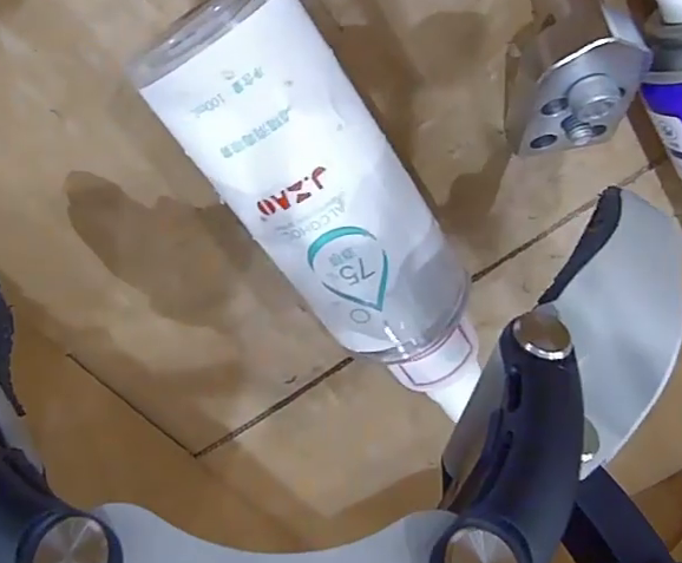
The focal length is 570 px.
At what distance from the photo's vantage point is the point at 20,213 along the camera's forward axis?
0.510 ft

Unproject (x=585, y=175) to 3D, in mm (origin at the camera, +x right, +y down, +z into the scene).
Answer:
(66, -28, 159)

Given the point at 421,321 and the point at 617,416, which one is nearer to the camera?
the point at 617,416

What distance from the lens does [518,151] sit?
14.2cm

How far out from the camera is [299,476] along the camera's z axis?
8.84 inches

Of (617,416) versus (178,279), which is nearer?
(617,416)

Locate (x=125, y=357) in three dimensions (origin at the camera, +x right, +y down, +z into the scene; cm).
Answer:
(-7.3, 2.5, 18.8)

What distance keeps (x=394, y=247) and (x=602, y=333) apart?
0.05 meters

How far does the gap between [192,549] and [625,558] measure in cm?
5.5

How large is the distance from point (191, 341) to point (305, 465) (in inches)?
2.70

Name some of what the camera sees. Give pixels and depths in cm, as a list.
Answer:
- sanitizer bottle (284,164): 11.2 cm

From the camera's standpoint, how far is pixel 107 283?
17.2 cm

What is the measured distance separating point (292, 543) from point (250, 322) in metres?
0.11

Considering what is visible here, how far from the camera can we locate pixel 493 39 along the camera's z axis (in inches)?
5.30

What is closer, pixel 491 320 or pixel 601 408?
pixel 601 408

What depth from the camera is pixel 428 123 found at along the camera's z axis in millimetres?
146

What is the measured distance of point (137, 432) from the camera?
7.91 inches

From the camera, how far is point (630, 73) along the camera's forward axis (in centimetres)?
11.8
